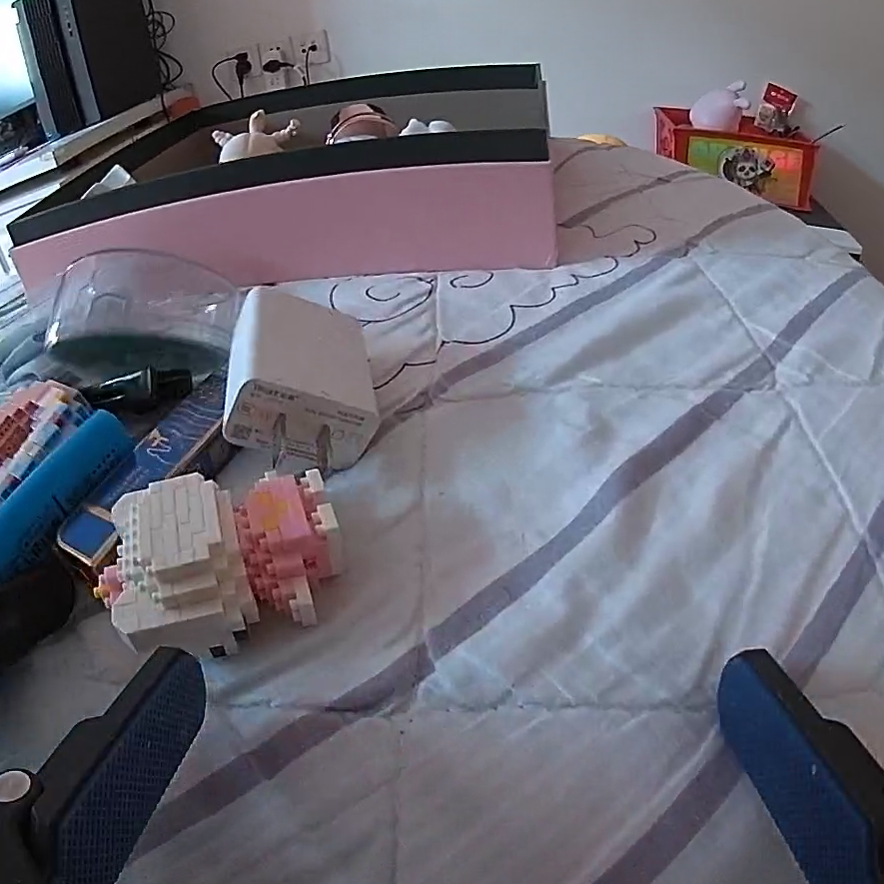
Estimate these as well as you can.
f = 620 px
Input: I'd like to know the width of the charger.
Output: Maybe 4.0 centimeters.
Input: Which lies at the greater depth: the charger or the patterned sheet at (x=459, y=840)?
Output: The charger is farther.
